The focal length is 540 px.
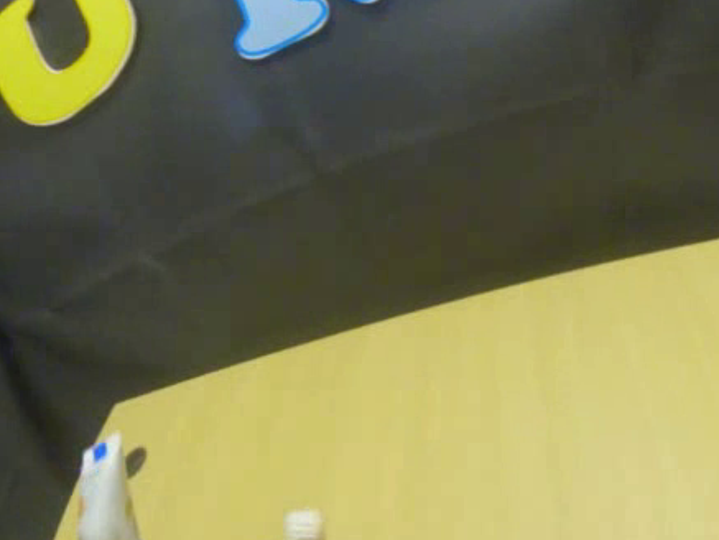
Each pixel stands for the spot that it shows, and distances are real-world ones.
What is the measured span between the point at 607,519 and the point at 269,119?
527 millimetres

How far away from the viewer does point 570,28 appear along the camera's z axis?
1.440 feet

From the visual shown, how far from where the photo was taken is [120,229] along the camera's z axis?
27.14 inches

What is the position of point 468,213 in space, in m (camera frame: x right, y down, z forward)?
(0.112, -0.071, 0.575)

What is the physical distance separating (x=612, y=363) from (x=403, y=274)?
0.294 m

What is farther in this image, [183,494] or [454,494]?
[183,494]

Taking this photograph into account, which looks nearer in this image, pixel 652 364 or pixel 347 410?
pixel 652 364

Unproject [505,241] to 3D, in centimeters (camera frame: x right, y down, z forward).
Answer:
(15.7, -3.9, 58.2)

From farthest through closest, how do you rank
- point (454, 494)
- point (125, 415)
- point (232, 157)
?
point (125, 415) → point (232, 157) → point (454, 494)

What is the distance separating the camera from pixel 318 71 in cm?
52.1

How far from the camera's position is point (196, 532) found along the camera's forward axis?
17.51 inches

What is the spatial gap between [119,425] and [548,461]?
0.640 m

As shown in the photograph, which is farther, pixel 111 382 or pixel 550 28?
pixel 111 382

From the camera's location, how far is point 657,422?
0.322m

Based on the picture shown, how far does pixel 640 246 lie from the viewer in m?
0.543

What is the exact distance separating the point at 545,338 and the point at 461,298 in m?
0.181

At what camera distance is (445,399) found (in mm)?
451

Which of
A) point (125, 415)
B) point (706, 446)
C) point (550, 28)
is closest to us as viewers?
point (706, 446)

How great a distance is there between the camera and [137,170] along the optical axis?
633 mm

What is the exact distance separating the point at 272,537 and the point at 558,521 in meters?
0.241

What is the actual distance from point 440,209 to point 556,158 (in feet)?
0.447

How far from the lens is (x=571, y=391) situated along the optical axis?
38.9 cm

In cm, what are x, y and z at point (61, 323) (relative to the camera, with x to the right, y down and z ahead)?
(-51.3, 5.4, 82.4)
